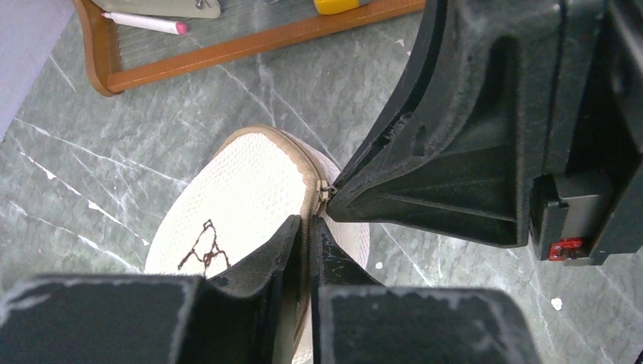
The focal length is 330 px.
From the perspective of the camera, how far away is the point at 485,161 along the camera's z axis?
0.332 feet

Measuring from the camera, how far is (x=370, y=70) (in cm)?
33.7

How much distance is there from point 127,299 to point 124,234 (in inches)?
15.72

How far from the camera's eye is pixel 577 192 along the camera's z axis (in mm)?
76

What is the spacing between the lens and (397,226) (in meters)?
0.320

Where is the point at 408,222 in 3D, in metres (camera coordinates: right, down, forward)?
(0.037, 0.016, 0.137)

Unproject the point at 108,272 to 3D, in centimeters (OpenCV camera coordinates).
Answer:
(-24.5, 10.2, 37.4)

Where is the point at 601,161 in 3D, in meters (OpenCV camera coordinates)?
(0.066, -0.005, 0.076)

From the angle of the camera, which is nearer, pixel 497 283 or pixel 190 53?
pixel 497 283

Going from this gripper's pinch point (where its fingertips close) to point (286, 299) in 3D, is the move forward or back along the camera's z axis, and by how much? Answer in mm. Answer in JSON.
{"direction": "back", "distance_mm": 56}

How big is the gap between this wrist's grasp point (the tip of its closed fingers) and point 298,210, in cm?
0.7

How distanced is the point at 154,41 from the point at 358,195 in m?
0.371

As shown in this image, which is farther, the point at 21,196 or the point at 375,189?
the point at 21,196

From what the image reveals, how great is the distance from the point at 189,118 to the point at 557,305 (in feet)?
1.355

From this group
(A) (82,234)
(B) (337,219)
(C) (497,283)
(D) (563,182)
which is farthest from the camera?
(A) (82,234)

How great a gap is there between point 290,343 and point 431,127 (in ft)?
0.253

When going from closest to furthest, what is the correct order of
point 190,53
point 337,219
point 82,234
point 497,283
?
1. point 337,219
2. point 497,283
3. point 190,53
4. point 82,234

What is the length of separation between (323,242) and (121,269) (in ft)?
1.168

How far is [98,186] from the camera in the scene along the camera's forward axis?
38.4 centimetres

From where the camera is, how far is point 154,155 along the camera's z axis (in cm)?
37.4

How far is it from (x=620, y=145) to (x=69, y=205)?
487 mm

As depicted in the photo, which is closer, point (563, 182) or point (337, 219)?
point (563, 182)

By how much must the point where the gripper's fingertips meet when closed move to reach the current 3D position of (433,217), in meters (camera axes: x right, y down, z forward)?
(0.051, -0.004, -0.018)

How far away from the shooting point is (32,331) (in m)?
0.031

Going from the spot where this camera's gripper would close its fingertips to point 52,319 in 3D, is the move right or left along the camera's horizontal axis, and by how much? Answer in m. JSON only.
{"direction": "left", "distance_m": 0.020}

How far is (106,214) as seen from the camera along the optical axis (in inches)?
14.91

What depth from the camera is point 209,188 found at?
7.48 inches
